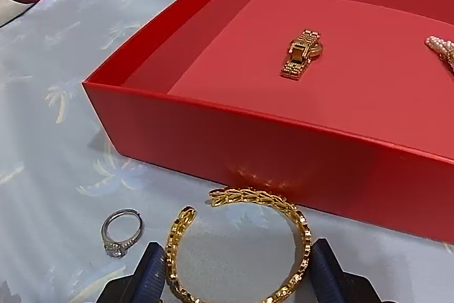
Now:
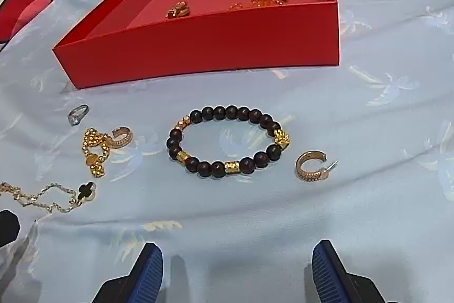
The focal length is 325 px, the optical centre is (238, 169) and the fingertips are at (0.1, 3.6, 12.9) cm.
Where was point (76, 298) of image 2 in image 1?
out of view
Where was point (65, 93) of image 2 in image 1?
[99, 151]
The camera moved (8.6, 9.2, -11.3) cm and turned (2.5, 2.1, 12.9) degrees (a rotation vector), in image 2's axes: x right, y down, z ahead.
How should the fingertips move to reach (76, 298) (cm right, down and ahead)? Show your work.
Same point in image 1: out of view, so can't triangulate
Depth ≈ 14.2 cm
Right of the camera ≈ -8.3 cm
Down from the camera ≈ 6.6 cm
Offset = (right, down, depth) - fingertips = (-8.3, 6.6, 14.2) - (0.1, 3.6, 12.9) = (-8.4, 3.0, 1.3) cm
Would the fingertips close on that exact spot? no
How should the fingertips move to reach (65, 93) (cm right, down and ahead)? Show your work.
Same point in image 1: (99, 151)
Lens distortion: too large to triangulate
Depth ≈ 28.1 cm
Right of the camera ≈ -16.9 cm
Down from the camera ≈ -7.5 cm
Offset = (right, down, depth) - fingertips = (-16.9, -7.5, 28.1) - (0.1, 3.6, 12.9) = (-17.0, -11.1, 15.2) cm
Would the fingertips close on that exact spot? no
